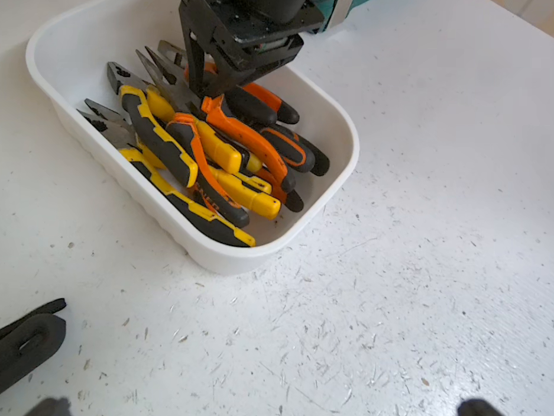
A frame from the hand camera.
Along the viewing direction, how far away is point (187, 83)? about 32.8 cm
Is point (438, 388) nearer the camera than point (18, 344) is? no
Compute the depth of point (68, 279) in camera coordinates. about 27.4 cm
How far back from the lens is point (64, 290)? about 27.1 cm
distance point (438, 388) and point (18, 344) about 28.6 cm
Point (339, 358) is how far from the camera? about 29.3 cm
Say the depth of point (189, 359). about 27.0 cm
